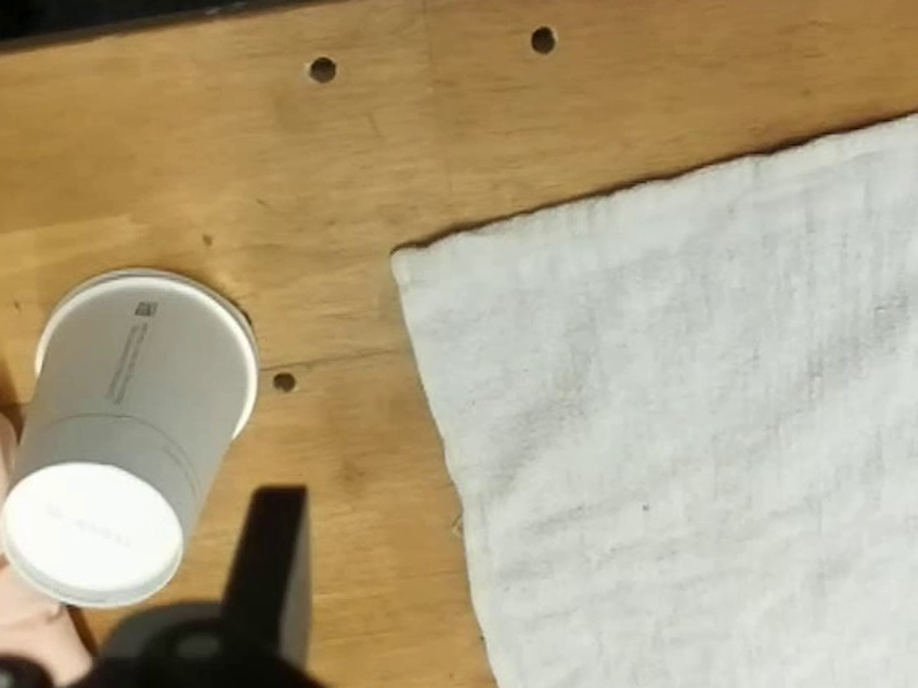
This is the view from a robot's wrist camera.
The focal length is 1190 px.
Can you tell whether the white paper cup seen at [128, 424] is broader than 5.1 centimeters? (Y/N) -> Y.
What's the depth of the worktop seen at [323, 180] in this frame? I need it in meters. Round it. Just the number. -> 0.46
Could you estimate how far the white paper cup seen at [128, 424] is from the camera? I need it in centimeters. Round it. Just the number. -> 40
